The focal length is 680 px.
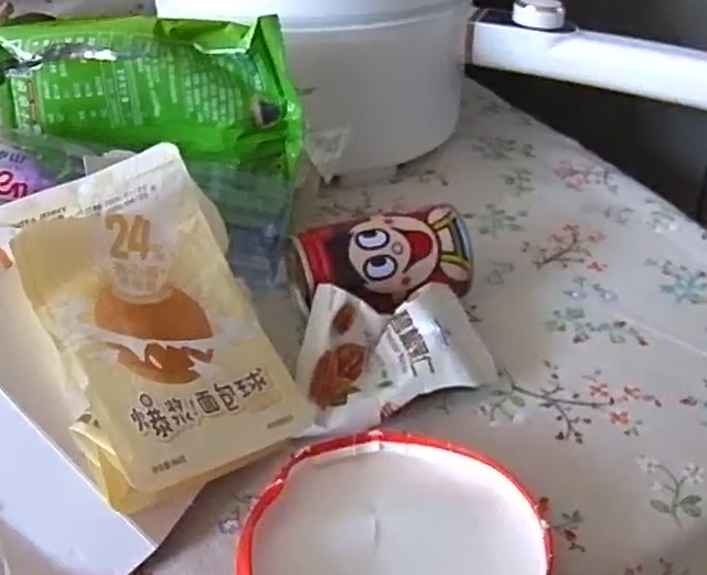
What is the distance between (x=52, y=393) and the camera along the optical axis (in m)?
0.29

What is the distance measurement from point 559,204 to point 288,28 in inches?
9.12

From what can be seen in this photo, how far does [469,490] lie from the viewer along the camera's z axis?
315 millimetres

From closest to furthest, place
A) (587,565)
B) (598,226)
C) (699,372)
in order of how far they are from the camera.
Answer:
(587,565), (699,372), (598,226)

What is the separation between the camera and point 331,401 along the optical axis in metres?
0.35

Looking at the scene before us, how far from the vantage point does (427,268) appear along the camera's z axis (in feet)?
1.30

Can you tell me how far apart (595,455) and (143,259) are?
0.23m

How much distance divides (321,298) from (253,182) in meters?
0.09

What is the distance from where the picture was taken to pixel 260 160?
17.04 inches

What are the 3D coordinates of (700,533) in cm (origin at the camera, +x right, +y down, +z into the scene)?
(15.6, 11.0, 29.5)

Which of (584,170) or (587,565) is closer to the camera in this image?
(587,565)

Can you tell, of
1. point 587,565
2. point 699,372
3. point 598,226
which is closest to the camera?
point 587,565

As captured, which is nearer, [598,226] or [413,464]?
[413,464]

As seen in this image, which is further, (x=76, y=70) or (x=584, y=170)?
(x=584, y=170)

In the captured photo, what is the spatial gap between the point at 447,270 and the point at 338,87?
0.16 metres

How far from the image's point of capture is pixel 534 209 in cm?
52.5

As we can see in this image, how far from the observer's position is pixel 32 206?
1.074ft

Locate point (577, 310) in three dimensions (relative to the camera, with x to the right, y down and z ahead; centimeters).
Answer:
(13.2, 1.3, 42.5)

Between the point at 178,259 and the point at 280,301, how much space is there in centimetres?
7.3

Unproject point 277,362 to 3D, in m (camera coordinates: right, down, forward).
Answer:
(-0.035, 0.034, 0.336)

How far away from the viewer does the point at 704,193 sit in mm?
622

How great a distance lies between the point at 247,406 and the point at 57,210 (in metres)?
0.13

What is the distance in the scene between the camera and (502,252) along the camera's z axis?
18.86 inches
